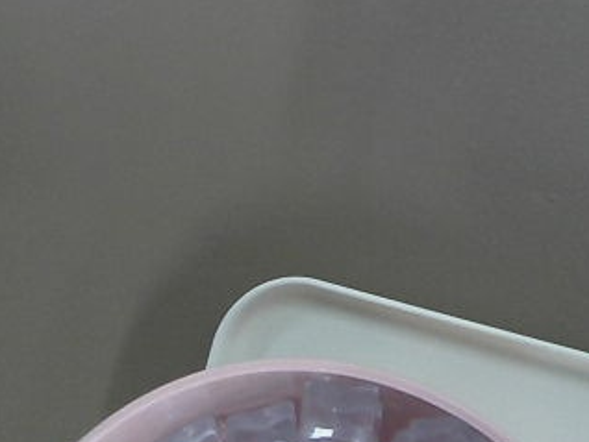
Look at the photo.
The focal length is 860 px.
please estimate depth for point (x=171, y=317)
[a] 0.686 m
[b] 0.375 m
b
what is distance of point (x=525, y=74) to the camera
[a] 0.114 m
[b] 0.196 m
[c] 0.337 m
c
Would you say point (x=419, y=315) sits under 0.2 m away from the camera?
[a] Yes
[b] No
b
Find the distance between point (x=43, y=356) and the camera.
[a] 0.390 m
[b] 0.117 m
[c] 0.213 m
a
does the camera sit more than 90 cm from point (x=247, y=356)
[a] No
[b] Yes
a
